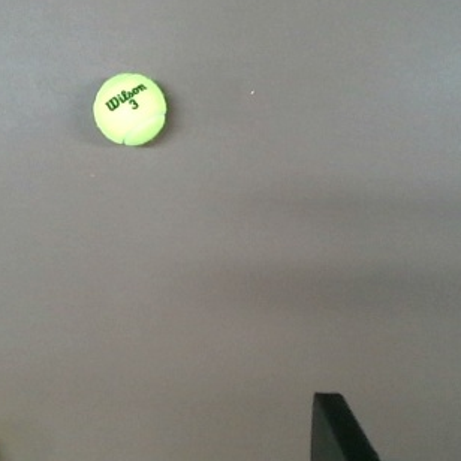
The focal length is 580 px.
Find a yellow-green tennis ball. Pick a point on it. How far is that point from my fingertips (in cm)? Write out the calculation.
Where the fingertips would meet: pixel (141, 424), depth ≈ 16.4 cm
Yellow-green tennis ball: pixel (129, 105), depth ≈ 53.3 cm
Forward = object depth − fingertip depth = 53.3 − 16.4 = 36.9 cm
Right of the fingertips ≈ -3.4 cm
Down from the fingertips ≈ -15.4 cm
Total distance = √(forward² + right² + down²) = √(36.9² + (-3.4)² + (-15.4)²) = 40.1 cm
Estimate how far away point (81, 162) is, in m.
0.602
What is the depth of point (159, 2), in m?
0.579
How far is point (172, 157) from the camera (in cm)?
59.9
